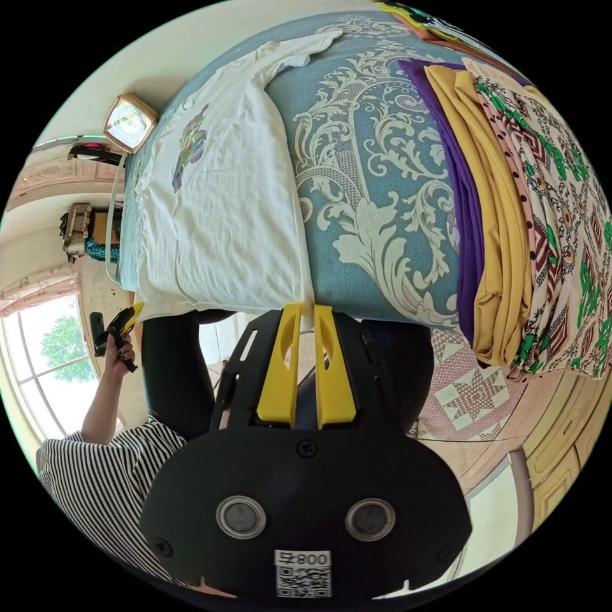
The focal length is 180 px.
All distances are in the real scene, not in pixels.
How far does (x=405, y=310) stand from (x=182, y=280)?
499 mm

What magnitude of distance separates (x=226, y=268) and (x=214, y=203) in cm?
15.9

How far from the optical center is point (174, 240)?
413mm

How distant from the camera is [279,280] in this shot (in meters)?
0.276

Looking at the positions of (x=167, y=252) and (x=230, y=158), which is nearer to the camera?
(x=230, y=158)

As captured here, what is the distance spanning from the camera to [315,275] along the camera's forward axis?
0.248 meters

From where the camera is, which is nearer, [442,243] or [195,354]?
[442,243]

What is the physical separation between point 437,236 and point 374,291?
0.105 meters

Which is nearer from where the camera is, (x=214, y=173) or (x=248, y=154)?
(x=248, y=154)

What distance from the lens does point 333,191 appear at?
21.6 centimetres

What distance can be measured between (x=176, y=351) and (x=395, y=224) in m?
0.680

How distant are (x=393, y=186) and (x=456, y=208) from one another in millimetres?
84

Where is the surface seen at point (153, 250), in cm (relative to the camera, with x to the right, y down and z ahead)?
(-57.5, -23.3, 50.0)

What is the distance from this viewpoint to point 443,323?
20.3cm

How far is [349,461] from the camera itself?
4.2 cm

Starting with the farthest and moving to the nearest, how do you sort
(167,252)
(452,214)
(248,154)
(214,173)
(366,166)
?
(167,252) → (214,173) → (248,154) → (366,166) → (452,214)

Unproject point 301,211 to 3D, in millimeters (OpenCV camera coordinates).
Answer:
(-9, -149, 241)

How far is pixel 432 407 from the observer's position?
91.0 cm

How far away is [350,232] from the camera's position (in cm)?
21.5

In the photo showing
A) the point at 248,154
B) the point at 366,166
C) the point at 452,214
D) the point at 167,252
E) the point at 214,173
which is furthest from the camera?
the point at 167,252

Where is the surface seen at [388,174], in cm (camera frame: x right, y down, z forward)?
(10.5, -17.8, 17.9)

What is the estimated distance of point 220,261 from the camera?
32.0cm

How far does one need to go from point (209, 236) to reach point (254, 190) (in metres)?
0.141
